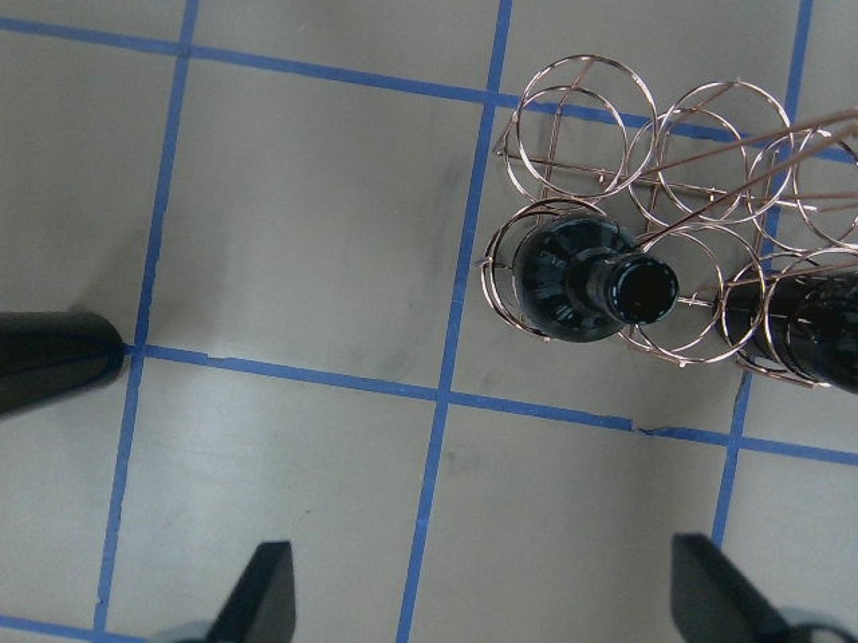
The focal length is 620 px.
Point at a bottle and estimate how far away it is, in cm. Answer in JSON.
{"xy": [585, 284], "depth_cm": 29.5}
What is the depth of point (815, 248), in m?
0.496
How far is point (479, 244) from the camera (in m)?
0.493
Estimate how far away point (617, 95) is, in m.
0.490
